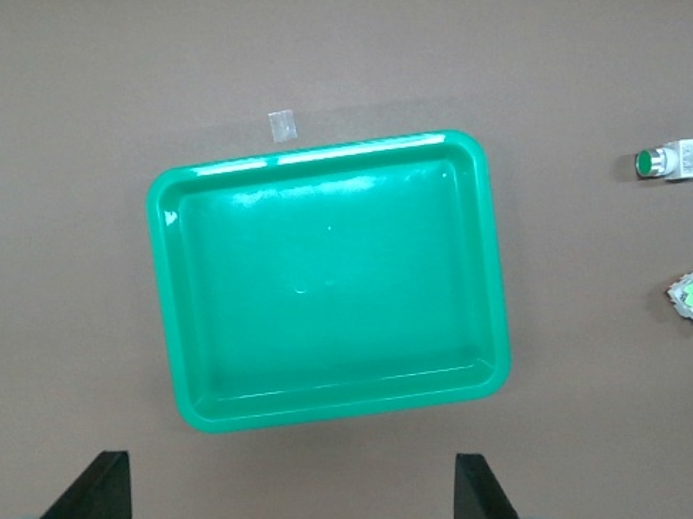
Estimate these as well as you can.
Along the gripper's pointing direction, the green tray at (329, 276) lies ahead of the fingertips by 41.0 cm.
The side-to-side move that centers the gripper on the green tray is 1.0 cm to the right.
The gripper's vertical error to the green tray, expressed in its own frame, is 0.7 cm up.
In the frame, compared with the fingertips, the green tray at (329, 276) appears higher.
